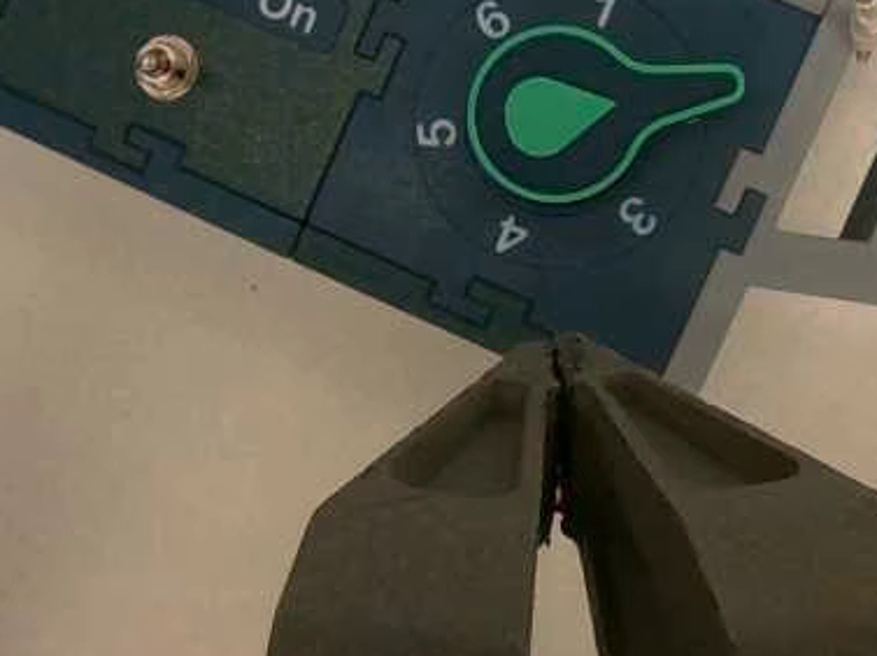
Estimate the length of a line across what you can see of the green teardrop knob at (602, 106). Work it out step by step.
True span ≈ 3.7 cm
Edge pixels: (579, 200), (617, 47)
Apparent span = √((617 - 579)² + (200 - 47)²) = 158 px
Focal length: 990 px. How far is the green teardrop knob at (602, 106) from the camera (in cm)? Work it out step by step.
Distance = focal length × true span / apparent span = 990 × 3.7 / 158 = 23.2 cm
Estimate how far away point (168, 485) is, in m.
0.35
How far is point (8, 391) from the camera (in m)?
0.35
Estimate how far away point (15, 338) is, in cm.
35.4
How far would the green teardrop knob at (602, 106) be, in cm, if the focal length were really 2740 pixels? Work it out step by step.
Distance = focal length × true span / apparent span = 2740 × 3.7 / 158 = 64.2 cm
